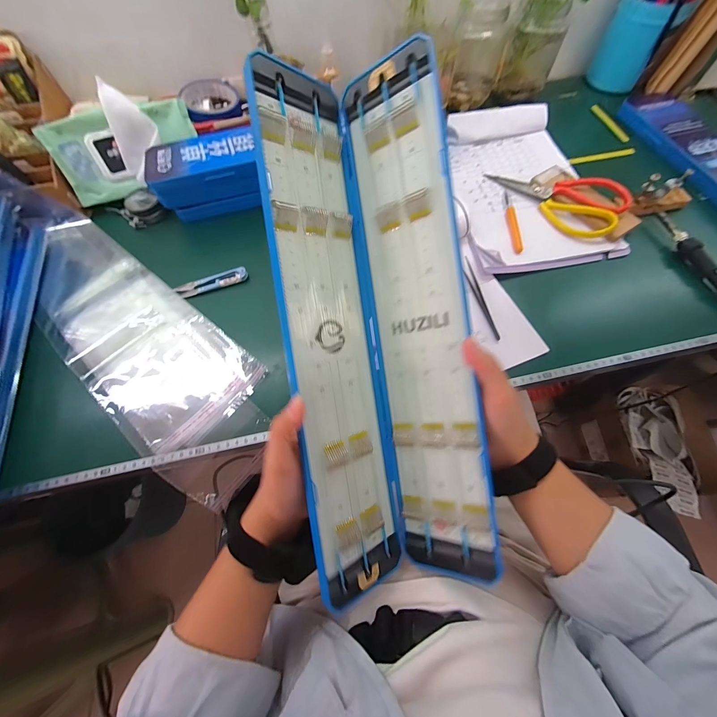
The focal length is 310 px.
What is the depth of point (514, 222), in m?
0.450
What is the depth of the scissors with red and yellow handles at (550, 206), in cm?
46.1
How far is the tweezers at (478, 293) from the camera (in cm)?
40.0
